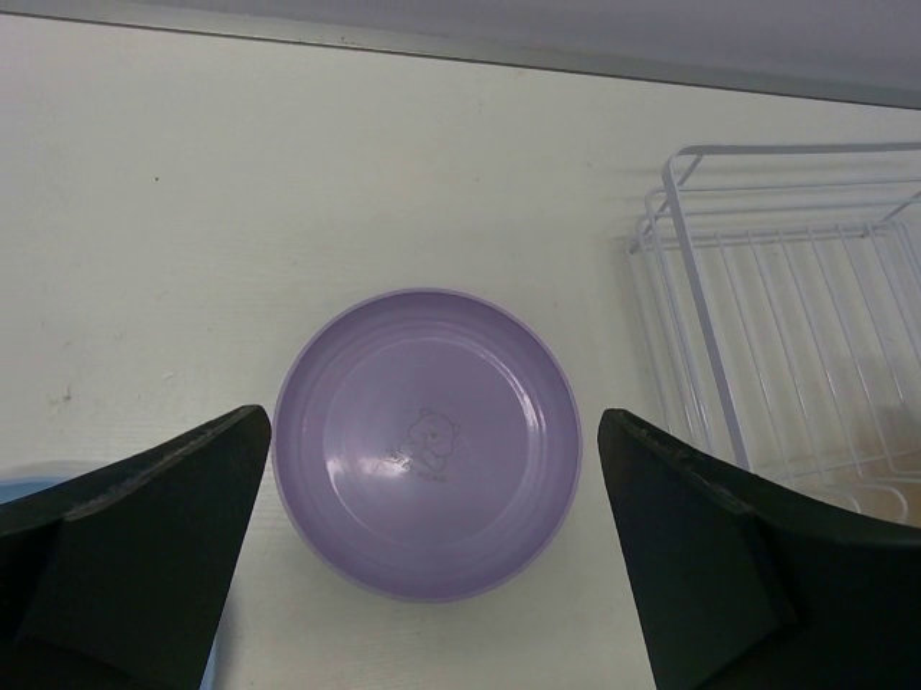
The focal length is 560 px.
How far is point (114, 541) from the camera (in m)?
0.084
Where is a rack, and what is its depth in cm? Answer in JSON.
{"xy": [774, 266], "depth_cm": 47.2}
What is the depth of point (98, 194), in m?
0.381
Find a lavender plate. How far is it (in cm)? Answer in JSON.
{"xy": [429, 439], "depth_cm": 37.8}
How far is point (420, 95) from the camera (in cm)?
45.0
